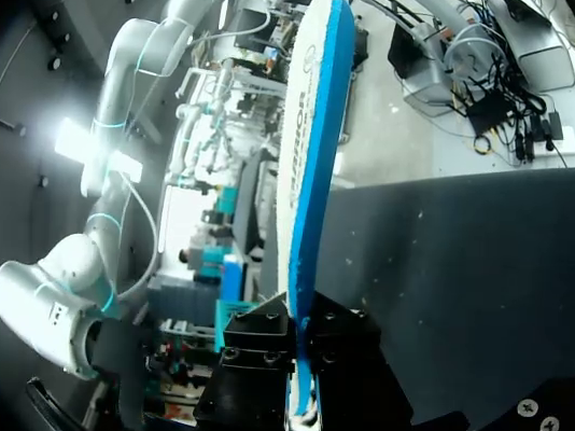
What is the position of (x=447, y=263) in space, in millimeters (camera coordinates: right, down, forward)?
(145, 45, 167)

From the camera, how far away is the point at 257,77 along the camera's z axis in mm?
1840

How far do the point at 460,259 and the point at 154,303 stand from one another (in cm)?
210.9

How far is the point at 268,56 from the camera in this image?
197.5 cm

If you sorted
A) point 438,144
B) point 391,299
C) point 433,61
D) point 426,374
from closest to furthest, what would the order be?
1. point 426,374
2. point 391,299
3. point 433,61
4. point 438,144

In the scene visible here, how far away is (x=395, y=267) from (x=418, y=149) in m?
1.030

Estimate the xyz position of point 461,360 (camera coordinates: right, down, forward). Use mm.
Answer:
(146, 126, 121)

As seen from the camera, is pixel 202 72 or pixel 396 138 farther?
pixel 202 72

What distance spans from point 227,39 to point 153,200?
408.7 centimetres

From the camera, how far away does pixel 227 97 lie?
5.639 feet

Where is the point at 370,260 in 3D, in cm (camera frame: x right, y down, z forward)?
(10.7, 5.8, 27.7)

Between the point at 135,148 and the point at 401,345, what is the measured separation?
178.56 inches

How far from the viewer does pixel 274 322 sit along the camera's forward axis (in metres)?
0.081

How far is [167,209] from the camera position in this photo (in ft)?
13.853

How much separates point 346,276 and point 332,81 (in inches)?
12.04

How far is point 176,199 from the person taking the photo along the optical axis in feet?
13.953

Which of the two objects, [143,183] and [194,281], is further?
[143,183]

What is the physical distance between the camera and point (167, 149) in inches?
160.59

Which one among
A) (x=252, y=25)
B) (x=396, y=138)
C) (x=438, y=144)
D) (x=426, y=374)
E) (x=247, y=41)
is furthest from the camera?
(x=247, y=41)

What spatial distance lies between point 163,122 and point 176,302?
12.524 ft

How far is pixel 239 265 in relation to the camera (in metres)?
1.575

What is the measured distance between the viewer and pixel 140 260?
13.884 ft
